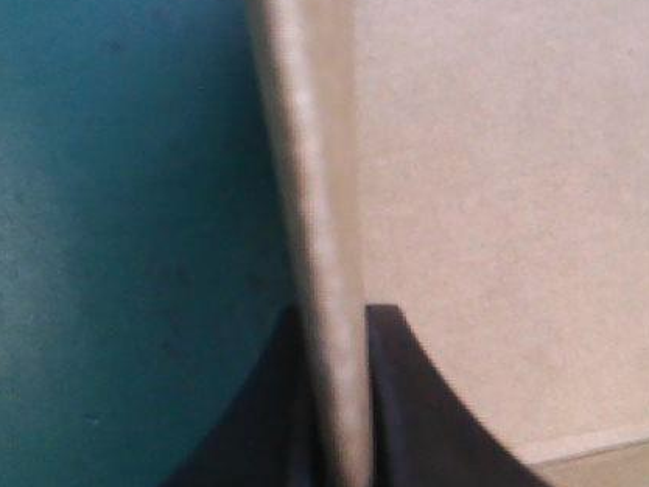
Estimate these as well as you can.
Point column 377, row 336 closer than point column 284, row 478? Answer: no
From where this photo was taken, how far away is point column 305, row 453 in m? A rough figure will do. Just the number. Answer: 0.08
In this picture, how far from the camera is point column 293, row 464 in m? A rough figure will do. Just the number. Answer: 0.08
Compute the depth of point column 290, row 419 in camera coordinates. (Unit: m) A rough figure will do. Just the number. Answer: 0.09
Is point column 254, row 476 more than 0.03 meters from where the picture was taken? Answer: yes
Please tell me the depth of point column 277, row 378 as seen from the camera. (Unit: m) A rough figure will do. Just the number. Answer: 0.10
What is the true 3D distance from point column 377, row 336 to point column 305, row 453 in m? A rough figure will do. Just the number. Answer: 0.03
